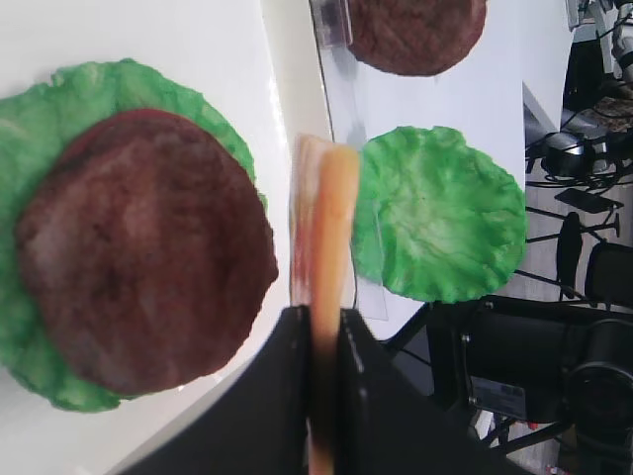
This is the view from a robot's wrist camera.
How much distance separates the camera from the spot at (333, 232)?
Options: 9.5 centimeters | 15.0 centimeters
9.5 centimeters
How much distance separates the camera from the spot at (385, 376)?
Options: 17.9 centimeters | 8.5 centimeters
8.5 centimeters
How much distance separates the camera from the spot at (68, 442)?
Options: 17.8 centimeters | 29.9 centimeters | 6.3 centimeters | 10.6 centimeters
17.8 centimeters
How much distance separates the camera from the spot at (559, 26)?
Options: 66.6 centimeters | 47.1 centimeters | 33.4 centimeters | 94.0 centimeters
94.0 centimeters
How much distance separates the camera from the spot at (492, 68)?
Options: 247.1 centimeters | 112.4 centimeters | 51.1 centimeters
51.1 centimeters
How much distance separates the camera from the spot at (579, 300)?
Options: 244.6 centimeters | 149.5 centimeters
244.6 centimeters
